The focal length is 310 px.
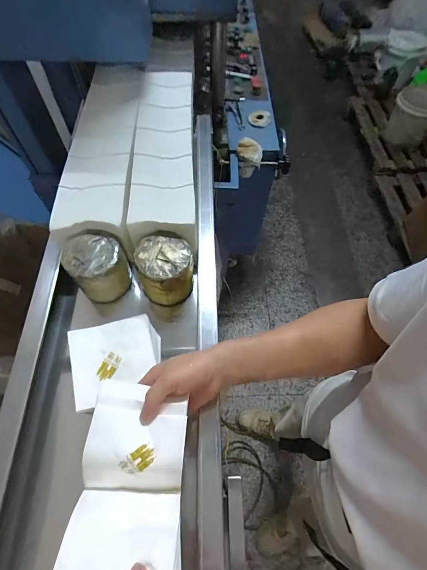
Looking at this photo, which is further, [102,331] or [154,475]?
[102,331]

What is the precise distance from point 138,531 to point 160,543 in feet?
0.084

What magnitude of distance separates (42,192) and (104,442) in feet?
2.759

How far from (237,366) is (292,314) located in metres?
1.276

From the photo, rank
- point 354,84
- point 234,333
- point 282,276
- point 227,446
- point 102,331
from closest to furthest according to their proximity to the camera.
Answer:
point 102,331 → point 227,446 → point 234,333 → point 282,276 → point 354,84

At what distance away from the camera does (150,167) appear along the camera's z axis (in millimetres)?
589

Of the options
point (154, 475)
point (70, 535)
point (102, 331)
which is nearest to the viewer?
point (70, 535)

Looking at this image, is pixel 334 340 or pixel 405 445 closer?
pixel 405 445

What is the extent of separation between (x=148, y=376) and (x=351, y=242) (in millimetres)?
1810

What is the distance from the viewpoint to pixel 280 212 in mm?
1992

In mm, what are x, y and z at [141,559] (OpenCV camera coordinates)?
(-67, 258, 294)

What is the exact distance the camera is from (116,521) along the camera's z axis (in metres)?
0.324

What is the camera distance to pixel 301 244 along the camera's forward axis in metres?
1.868

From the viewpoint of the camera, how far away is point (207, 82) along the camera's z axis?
987mm

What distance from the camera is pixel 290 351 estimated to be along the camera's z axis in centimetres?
40.9

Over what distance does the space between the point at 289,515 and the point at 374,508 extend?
883 millimetres

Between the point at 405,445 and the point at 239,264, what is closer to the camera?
the point at 405,445

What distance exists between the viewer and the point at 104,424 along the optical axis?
0.373 m

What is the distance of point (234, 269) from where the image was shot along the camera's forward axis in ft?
5.540

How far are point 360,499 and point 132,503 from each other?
0.854 feet

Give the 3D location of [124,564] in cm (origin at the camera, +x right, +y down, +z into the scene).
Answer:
(-8.3, 25.8, 29.0)

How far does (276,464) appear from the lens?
129.0 centimetres

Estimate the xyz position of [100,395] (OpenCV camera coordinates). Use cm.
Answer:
(-13.9, 13.7, 38.7)
